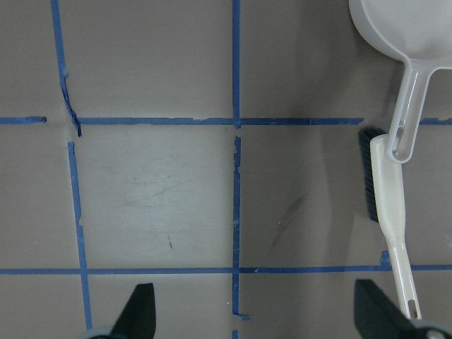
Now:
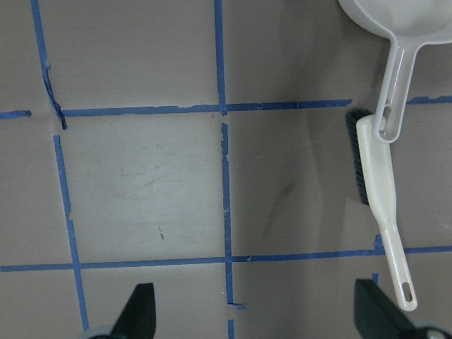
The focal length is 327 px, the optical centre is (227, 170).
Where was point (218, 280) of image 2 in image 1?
[224, 291]
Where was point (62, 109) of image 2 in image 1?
[78, 116]
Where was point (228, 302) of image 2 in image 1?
[233, 313]
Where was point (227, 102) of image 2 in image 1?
[241, 116]
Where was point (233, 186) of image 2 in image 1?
[243, 198]
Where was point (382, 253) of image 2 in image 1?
[388, 269]
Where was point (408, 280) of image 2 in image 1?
[414, 297]
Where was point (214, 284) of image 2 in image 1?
[220, 295]
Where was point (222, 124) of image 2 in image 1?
[236, 137]
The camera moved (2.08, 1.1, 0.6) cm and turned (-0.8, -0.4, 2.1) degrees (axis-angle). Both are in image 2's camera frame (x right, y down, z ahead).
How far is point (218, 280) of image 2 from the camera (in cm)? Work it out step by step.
Same point in image 1: (224, 291)
Lens distortion: small
Corrected for the turn = (224, 291) rotated by (0.8, 0.4, -2.1) degrees = (231, 286)
Shift in x = 231 - 218 = 13 px
Pixels from centre = 231 - 227 = 4 px
Depth = (focal length · move right - pixels from centre · move ahead) / shift = (327 · 2.08 - 4 · 0.6) / 13 = (680.16 - 2.4) / 13 = 677.76 / 13 = 52.1 cm
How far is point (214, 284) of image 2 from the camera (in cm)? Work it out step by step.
Same point in image 1: (220, 295)
Lens distortion: small
Corrected for the turn = (220, 295) rotated by (0.8, 0.4, -2.1) degrees = (227, 290)
Shift in x = 227 - 214 = 13 px
Pixels from centre = 227 - 227 = 0 px
Depth = (focal length · move right - pixels from centre · move ahead) / shift = (327 · 2.08 - 0 · 0.6) / 13 = (680.16 - 0) / 13 = 680.16 / 13 = 52.3 cm
